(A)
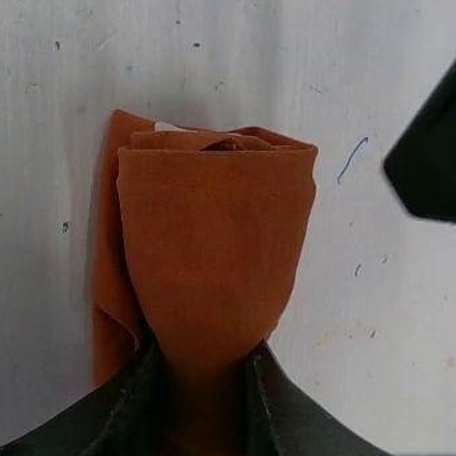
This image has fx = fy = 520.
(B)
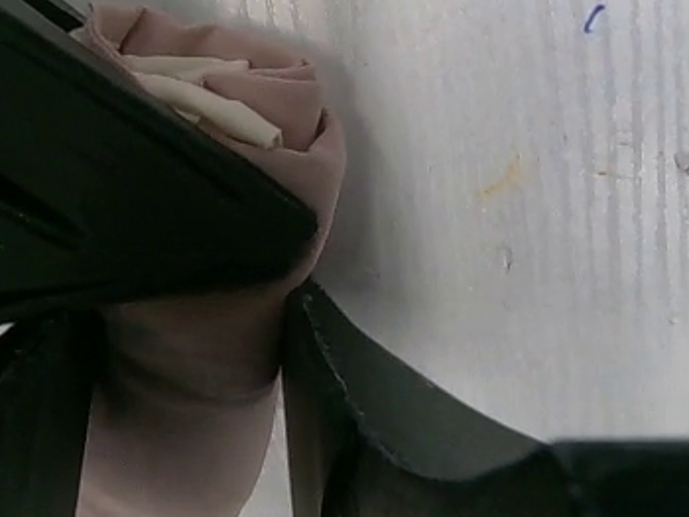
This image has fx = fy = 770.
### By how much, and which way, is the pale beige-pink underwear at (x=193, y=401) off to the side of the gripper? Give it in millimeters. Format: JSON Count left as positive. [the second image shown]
{"left_mm": -1}

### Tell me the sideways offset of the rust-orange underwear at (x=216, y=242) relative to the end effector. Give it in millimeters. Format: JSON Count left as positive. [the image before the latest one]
{"left_mm": -4}

